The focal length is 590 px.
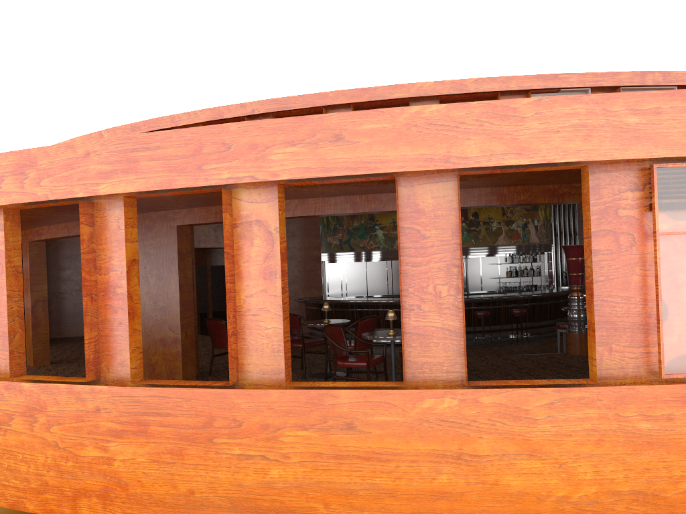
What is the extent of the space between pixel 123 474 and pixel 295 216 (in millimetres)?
3442

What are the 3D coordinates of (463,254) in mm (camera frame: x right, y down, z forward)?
(3269, -286, 16059)

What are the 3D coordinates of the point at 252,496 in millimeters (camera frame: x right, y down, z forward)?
(-643, 1643, 4207)

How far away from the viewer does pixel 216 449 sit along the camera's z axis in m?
4.28

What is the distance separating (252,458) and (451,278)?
1.90 metres

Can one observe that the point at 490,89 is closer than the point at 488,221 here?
Yes

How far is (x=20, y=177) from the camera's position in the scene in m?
4.83

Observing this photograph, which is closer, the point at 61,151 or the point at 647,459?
the point at 647,459

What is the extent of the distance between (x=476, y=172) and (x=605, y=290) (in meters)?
1.20

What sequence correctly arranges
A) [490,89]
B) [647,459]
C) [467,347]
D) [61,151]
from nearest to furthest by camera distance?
1. [647,459]
2. [61,151]
3. [490,89]
4. [467,347]

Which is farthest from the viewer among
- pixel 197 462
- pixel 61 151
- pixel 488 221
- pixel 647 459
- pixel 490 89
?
pixel 488 221

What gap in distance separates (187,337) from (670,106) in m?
5.96

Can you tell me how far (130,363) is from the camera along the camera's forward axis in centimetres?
455

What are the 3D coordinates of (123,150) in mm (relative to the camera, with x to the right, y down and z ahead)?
(-1653, -867, 4474)

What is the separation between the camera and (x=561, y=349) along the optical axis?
11879 millimetres

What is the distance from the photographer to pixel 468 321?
13174 millimetres

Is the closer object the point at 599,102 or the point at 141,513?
the point at 599,102

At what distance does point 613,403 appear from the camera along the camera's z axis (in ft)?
12.6

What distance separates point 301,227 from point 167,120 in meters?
8.29

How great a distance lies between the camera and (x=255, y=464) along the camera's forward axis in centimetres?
420

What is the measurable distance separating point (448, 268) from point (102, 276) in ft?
9.10

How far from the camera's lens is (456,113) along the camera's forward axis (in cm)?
393

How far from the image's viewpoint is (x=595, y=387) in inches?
151
